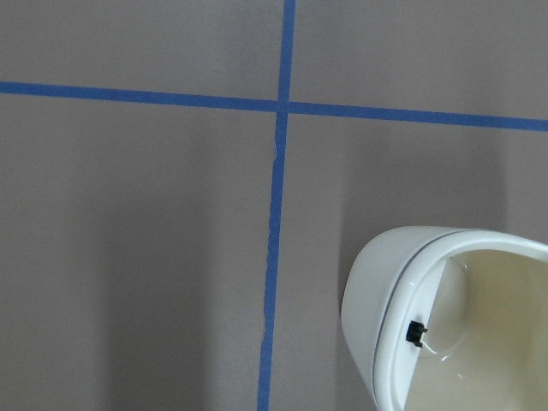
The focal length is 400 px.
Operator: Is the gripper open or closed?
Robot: Can't tell; no gripper fingers are visible.
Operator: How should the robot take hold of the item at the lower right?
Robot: Grip its rim, avoiding the dark piece.
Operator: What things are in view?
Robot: A white bowl-like container with a small black piece, and blue lines on a grey surface.
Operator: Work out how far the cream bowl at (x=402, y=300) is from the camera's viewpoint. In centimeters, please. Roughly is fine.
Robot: 21 centimeters
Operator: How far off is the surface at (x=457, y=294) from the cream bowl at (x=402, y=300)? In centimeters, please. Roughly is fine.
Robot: 17 centimeters
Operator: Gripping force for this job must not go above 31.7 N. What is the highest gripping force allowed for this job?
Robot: The highest gripping force allowed is 31.7 N.
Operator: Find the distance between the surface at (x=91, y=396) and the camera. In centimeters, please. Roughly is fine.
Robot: 34 centimeters
